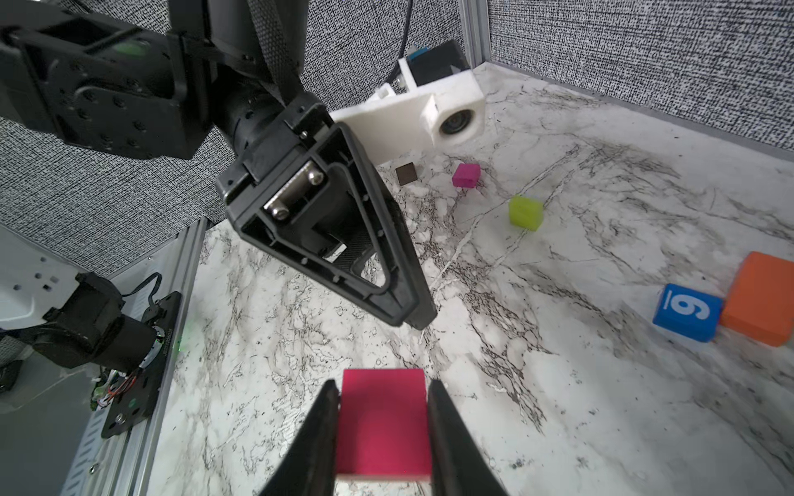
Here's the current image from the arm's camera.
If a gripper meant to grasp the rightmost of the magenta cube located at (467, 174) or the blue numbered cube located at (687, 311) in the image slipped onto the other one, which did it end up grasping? The magenta cube
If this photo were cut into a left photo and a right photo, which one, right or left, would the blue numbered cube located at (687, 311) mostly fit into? Right
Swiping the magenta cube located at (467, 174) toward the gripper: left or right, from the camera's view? Left
